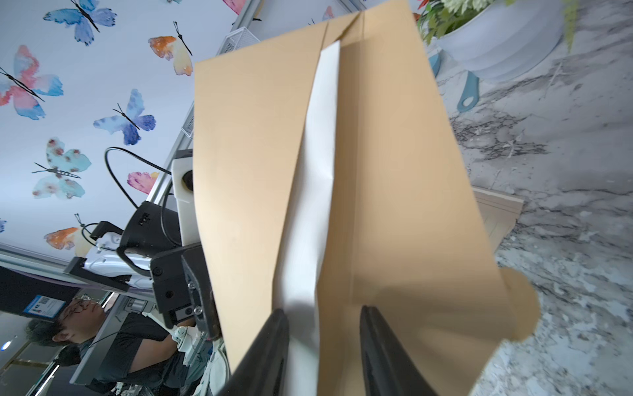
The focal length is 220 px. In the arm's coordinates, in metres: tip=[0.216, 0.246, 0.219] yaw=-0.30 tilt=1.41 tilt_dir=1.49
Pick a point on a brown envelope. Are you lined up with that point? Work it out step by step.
Brown envelope: pixel (407, 260)
Spot straight below the gripper: (322, 324)
Gap right in the image ≈ 0.041 m
Gap up in the image ≈ 0.013 m
Image right, in the arm's axes = (cos(yaw), sin(yaw)) = (cos(-0.30), sin(-0.30)) = (0.955, -0.296)
Image up, in the arm's axes = (-sin(yaw), cos(yaw)) = (0.296, 0.955)
Move = gap right × image right + gap up × image up = 0.041 × (0.955, -0.296) + 0.013 × (0.296, 0.955) = (0.043, 0.000) m
Target = tip + move = (0.216, 0.246) + (0.043, 0.000) = (0.259, 0.246) m
Length of the move = √(0.043² + 0.000²) = 0.043 m
Lined up (within 0.02 m)? 0.043 ≥ 0.02, so no
